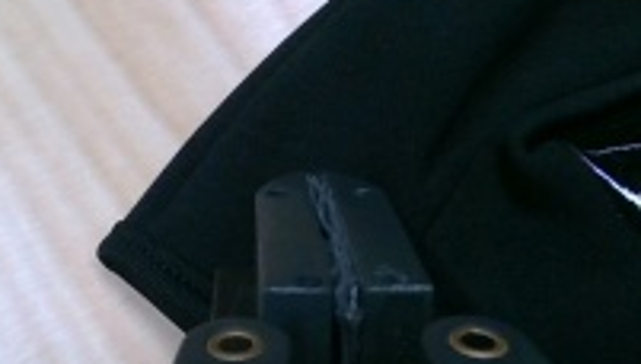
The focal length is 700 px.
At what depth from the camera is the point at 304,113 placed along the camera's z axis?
112mm

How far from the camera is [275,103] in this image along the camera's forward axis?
0.369 feet

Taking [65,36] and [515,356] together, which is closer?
[515,356]

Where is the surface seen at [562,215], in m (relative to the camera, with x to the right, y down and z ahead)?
(0.034, 0.005, 0.102)

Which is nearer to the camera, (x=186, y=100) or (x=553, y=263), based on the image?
(x=553, y=263)

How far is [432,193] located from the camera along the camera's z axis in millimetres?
108

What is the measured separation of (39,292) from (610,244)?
90mm

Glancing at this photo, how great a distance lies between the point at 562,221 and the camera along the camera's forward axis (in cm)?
10.1

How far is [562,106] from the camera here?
0.111 metres

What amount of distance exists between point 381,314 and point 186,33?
8.3 cm

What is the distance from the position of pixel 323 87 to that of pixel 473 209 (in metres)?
0.031

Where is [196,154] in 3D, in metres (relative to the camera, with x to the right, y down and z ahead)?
(-0.020, -0.004, 0.111)

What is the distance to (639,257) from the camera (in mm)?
99

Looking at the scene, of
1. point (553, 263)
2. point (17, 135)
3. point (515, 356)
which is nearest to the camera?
point (515, 356)

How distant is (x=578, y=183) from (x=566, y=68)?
23mm

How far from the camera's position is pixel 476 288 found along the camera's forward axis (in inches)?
3.91

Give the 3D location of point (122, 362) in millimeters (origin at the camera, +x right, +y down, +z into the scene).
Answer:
(-32, 29, 110)

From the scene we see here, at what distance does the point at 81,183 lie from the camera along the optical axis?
0.403 feet

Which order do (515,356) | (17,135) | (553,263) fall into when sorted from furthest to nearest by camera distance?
(17,135) → (553,263) → (515,356)

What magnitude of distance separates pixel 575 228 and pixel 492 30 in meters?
0.038

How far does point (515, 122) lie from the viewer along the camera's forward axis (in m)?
0.111

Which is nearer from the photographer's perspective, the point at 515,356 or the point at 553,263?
the point at 515,356
